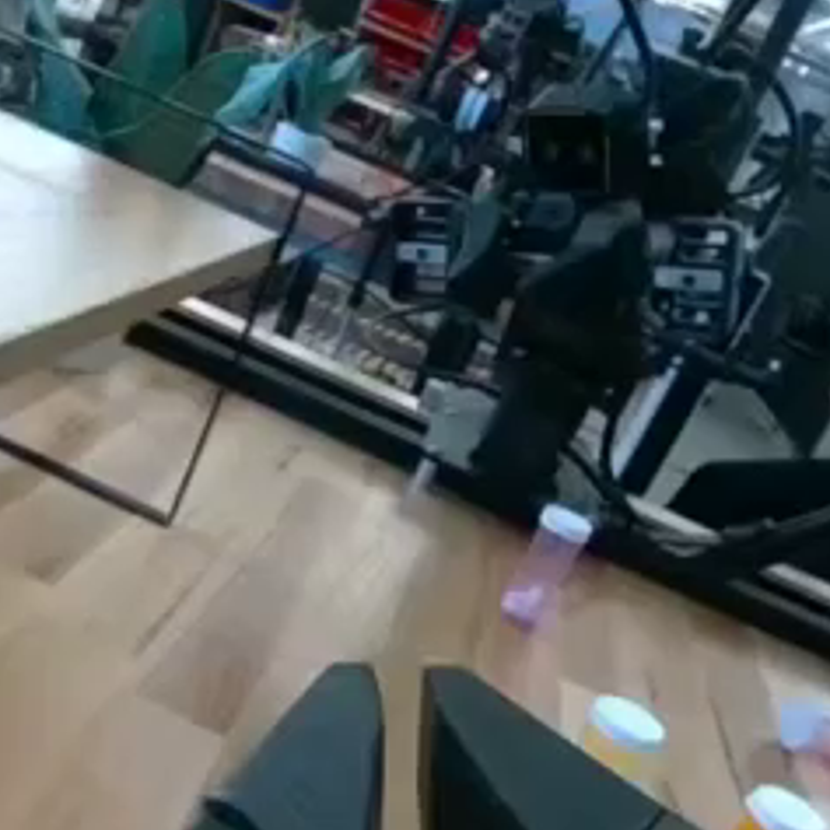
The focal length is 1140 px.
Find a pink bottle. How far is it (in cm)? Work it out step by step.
Position in the image: (565, 530)
Edge pixels: (518, 620), (571, 513)
Size in pixels = √((571 - 518)² + (620 - 513)²) = 119 px
True size ≈ 6.4 cm
Distance = focal length · true size / size in pixels = 1140 · 6.4 / 119 = 61.3 cm
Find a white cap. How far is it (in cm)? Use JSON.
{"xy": [782, 810], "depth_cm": 39.3}
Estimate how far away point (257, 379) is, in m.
0.77
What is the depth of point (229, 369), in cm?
76.6
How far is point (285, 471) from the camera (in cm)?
67.5
